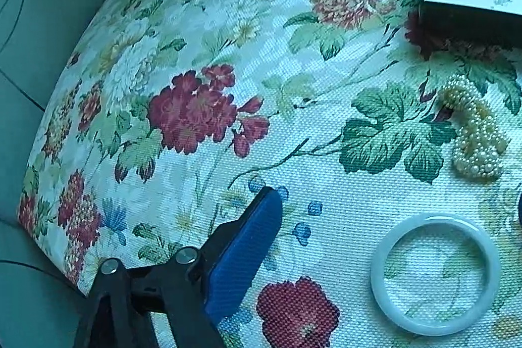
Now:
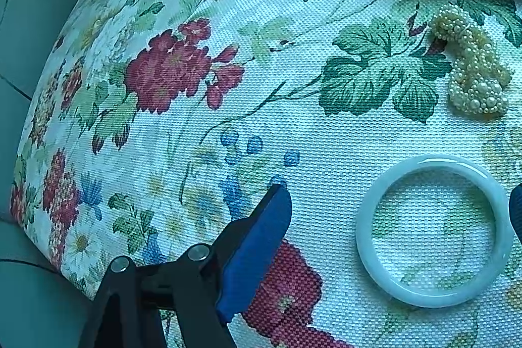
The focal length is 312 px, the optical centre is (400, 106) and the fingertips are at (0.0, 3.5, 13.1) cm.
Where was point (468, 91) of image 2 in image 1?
[469, 158]
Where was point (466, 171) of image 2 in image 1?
[463, 227]
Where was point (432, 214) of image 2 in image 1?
[434, 261]
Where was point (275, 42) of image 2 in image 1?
[298, 99]
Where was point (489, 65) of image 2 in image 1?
[489, 136]
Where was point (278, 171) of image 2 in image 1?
[303, 219]
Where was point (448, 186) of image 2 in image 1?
[448, 238]
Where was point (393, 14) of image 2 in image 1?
[406, 80]
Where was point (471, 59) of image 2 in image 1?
[474, 130]
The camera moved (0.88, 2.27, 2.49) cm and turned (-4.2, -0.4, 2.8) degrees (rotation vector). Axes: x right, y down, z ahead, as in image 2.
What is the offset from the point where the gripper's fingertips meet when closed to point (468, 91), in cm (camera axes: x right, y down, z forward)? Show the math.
Match in image 1: (469, 158)
Lens distortion: small
Corrected for the turn = (469, 158) rotated by (4.2, 0.4, -2.8) degrees = (473, 131)
Parallax in y = 131 − 91 = 40 px
Pixels from centre = 131 − 106 = 25 px
Depth = (focal length × move down − pixels from centre × move ahead) / parallax = (312 × 2.27 − 25 × 2.49) / 40 = (708.24 − 62.25) / 40 = 645.99 / 40 = 16.1 cm
Right of the camera = (x − centre x) × depth / focal length = (468 − 400) × 16.1 / 312 = 3.5 cm
Down from the camera = (y − centre y) × depth / focal length = (91 − 106) × 16.1 / 312 = -0.8 cm
From the fingertips = (right, down, depth) − fingertips = (3.5, -0.8, 16.1) − (0.0, 3.5, 13.1) = (3.5, -4.3, 3.0) cm
If I closed now, would that point be between the fingertips? no
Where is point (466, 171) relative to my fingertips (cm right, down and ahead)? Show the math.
Match in image 1: (463, 227)
Lens distortion: too large to triangulate
Estimated depth ≈ 13.6 cm
Right of the camera = (x − centre x) × depth / focal length = (466 − 400) × 13.6 / 312 = 2.9 cm
Down from the camera = (y − centre y) × depth / focal length = (171 − 106) × 13.6 / 312 = 2.8 cm
From the fingertips = (right, down, depth) − fingertips = (2.9, 2.8, 13.6) − (0.0, 3.5, 13.1) = (2.9, -0.7, 0.5) cm
If I closed now, would that point be between the fingertips? maybe
